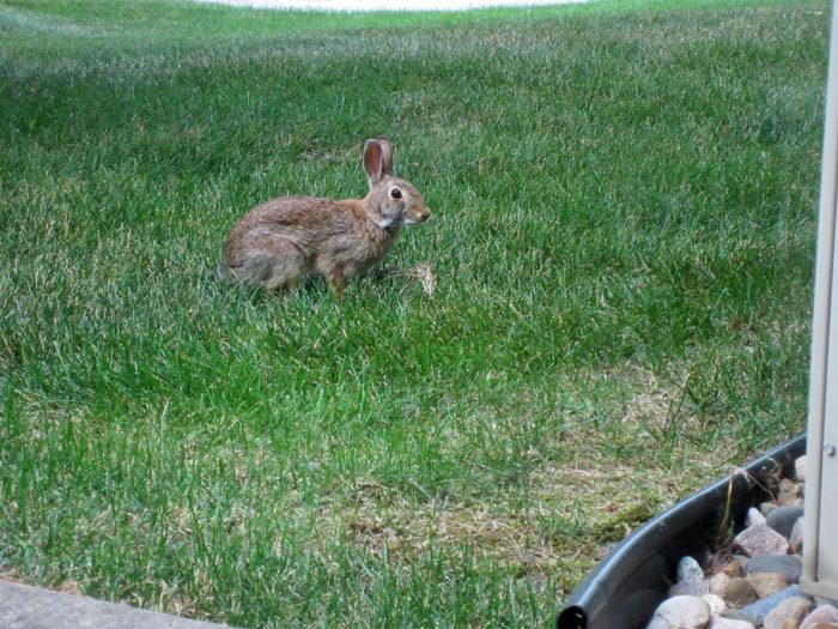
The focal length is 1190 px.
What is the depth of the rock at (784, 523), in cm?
288.9
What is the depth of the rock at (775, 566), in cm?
272.3
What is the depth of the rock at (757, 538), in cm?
287.7
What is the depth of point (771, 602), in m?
2.606
